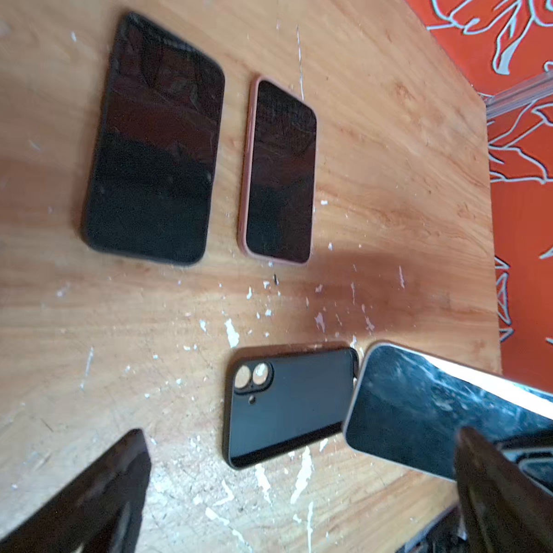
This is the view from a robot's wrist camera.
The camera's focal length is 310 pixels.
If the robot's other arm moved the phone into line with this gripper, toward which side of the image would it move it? left
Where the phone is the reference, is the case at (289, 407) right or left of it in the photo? left
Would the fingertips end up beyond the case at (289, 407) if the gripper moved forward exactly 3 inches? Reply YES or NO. NO
